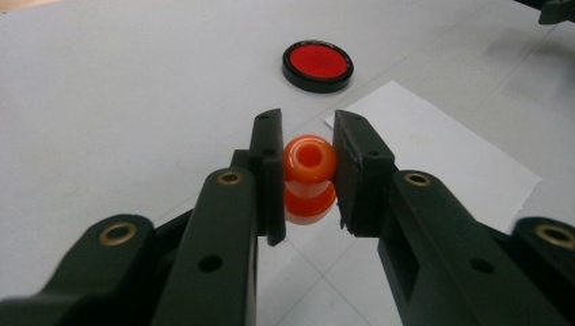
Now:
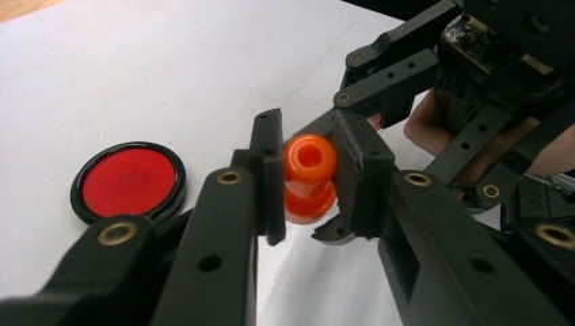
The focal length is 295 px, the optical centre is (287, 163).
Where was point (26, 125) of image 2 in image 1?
[247, 22]
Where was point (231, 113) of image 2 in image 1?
[380, 44]
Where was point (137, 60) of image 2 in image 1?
[312, 0]
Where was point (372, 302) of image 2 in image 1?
[480, 171]
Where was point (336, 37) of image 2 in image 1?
[470, 12]
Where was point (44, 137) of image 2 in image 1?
[258, 31]
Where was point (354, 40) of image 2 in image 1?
[486, 17]
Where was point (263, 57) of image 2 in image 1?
[406, 15]
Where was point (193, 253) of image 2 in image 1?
on the gripper
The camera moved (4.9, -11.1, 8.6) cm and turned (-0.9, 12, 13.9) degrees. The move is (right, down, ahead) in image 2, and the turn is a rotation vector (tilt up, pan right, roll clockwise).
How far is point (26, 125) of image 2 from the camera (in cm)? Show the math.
Same point in image 1: (247, 22)
Lens distortion: small
With the camera's turn undone = (247, 22) rotated by (0.9, -12, -13.9) degrees = (145, 29)
Disparity in x = 145 − 26 = 119 px
Pixels from centre = 145 − 287 = -142 px
Depth = (focal length × move right − pixels from centre × move ahead) / disparity = (295 × 4.9 − (-142) × 8.6) / 119 = (1445.5 − (-1221.2)) / 119 = 2666.7 / 119 = 22.4 cm
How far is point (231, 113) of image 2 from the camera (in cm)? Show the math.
Same point in image 1: (380, 44)
Lens distortion: small
With the camera's turn undone = (380, 44) rotated by (0.9, -12, -13.9) degrees = (286, 31)
Disparity in y = 31 − 113 = -82 px
Pixels from centre = 31 − 163 = -132 px
Depth = (focal length × move down − pixels from centre × move ahead) / disparity = (295 × (-11.1) − (-132) × 8.6) / (-82) = (-3274.5 − (-1135.2)) / (-82) = -2139.3 / (-82) = 26.1 cm
